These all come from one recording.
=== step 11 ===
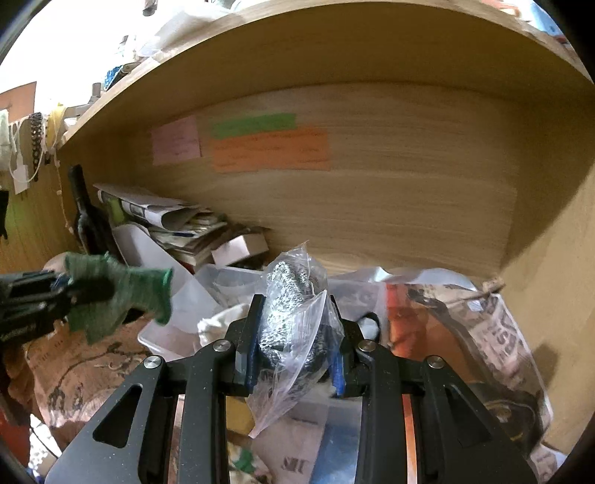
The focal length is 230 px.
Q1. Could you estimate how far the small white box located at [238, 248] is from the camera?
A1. The depth is 14.0 in.

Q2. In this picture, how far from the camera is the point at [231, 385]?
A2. The camera is 2.6 in from the point at [231, 385].

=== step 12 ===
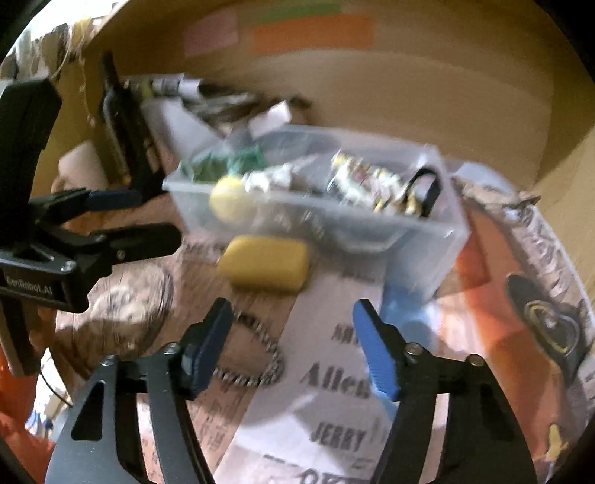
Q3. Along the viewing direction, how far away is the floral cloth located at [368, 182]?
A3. 6.0 in or so.

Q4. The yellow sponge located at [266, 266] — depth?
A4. Around 6.4 in.

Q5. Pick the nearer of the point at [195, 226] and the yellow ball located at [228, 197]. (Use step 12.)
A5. Looks like the yellow ball located at [228, 197].

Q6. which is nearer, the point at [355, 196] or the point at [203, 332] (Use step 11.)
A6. The point at [203, 332] is in front.

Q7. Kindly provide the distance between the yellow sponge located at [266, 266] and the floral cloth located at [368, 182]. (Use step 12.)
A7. 3.7 in

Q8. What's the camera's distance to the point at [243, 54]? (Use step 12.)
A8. I'd say 12.0 in.

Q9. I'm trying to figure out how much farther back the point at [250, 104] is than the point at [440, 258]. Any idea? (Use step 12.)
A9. The gap is 7.0 in.

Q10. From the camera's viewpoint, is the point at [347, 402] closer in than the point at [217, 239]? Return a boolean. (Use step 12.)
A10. True

